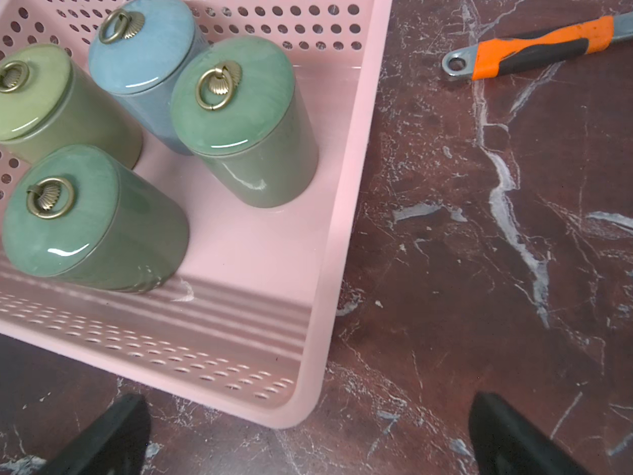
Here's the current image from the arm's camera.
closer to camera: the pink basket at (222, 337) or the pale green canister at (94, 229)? The pale green canister is nearer the lens.
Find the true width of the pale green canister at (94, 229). I'd put it at 77 millimeters.
